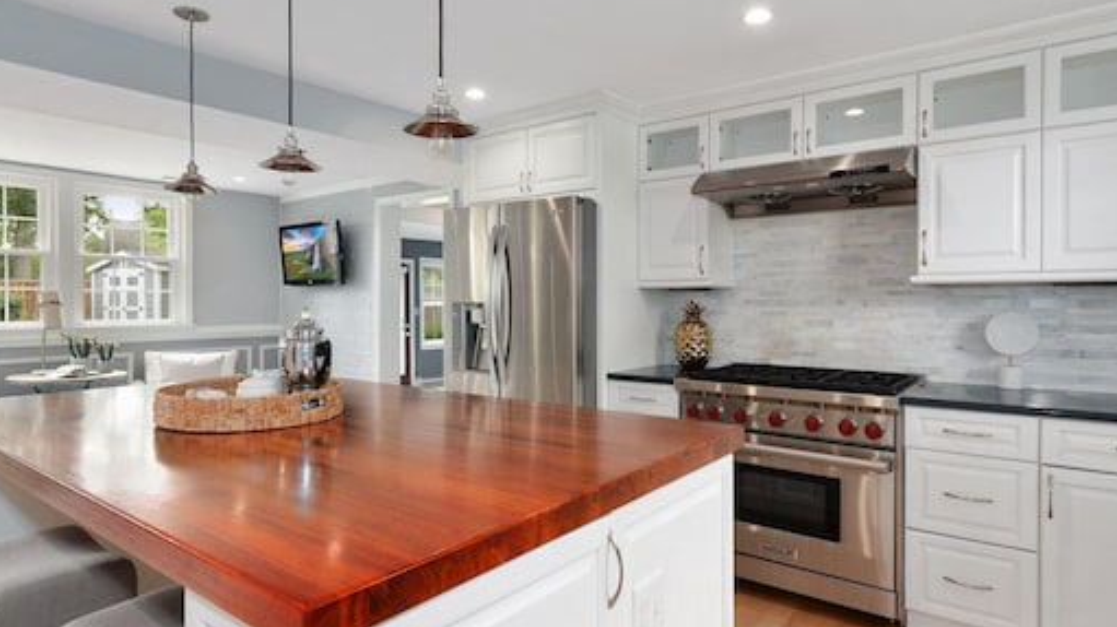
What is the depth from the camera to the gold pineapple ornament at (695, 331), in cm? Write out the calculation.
Edge pixels: (691, 299), (691, 371)
Real size parallel to the image plane ≈ 39.6 cm
Apparent size = 371 - 299 = 72 px
Focal length ≈ 680 px
Depth = focal length · real size / apparent size = 680 · 39.6 / 72 = 374.0 cm
